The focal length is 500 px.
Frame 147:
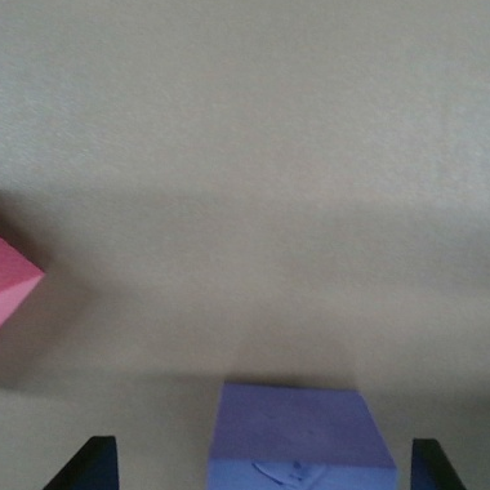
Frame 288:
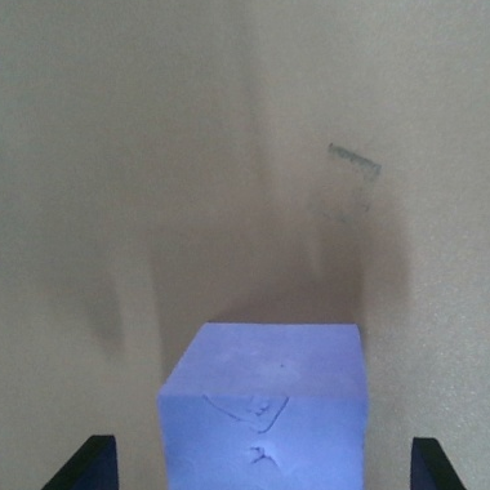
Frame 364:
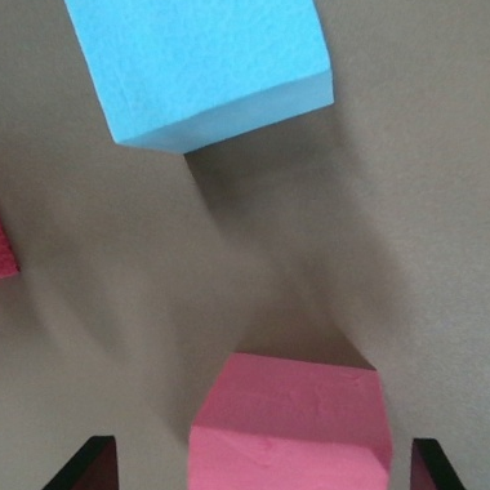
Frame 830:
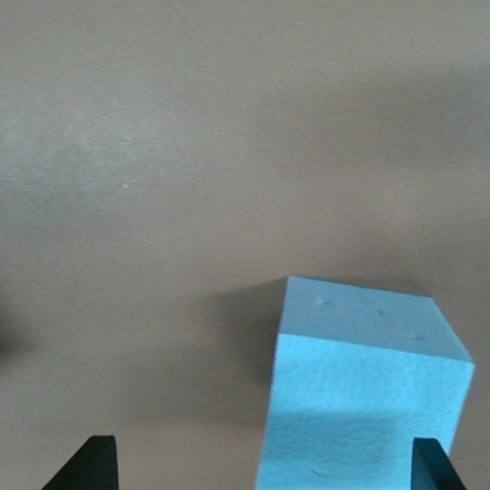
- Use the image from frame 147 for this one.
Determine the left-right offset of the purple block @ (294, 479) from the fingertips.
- Right 1.0 centimetres
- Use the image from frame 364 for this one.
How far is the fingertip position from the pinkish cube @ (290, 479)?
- 2.4 centimetres
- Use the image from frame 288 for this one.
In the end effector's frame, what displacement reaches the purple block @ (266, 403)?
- Right 0.2 centimetres, up 3.1 centimetres, back 2.6 centimetres
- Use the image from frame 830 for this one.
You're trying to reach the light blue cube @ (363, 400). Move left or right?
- Right
